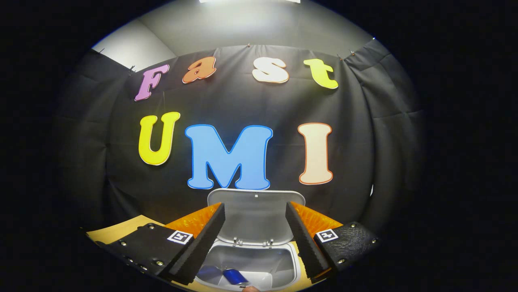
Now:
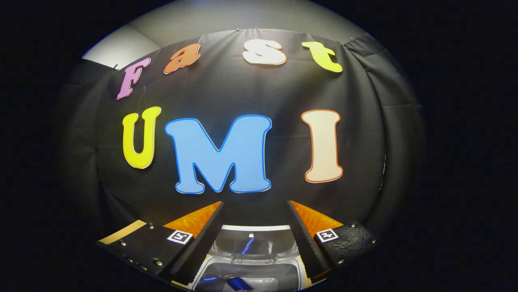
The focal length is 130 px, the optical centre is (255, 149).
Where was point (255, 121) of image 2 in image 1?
[260, 131]
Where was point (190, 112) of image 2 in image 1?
[206, 119]
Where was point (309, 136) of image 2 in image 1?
[304, 145]
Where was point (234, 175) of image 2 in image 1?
[240, 174]
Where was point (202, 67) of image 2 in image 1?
[217, 81]
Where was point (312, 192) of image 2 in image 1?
[306, 193]
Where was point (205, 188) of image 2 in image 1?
[214, 184]
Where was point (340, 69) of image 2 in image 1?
[335, 85]
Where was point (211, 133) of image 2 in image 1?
[223, 138]
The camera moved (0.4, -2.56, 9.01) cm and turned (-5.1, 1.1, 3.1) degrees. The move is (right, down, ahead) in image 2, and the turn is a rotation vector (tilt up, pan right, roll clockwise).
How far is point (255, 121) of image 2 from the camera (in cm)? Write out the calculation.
In image 1: (260, 131)
Lens distortion: small
Without the rotation = (260, 131) rotated by (5.1, -1.1, -3.1) degrees = (256, 119)
Shift in y = 119 - 121 = -2 px, too small to triangulate
Depth by eye ≈ 38.9 cm
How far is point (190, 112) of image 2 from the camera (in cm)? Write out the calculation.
In image 1: (206, 119)
Lens distortion: too large to triangulate
Depth by eye ≈ 38.5 cm
